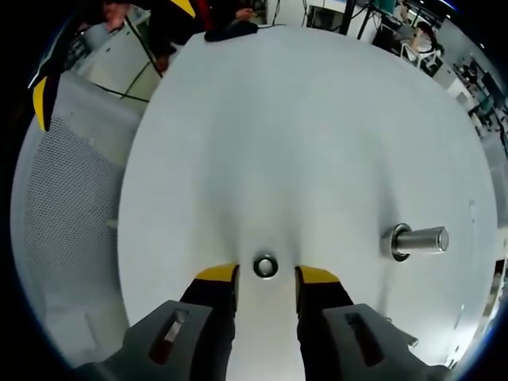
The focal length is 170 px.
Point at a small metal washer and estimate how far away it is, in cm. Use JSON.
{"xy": [266, 266], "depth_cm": 12.2}
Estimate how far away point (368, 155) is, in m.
0.145
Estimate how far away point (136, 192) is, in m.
0.141
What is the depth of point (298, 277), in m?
0.090
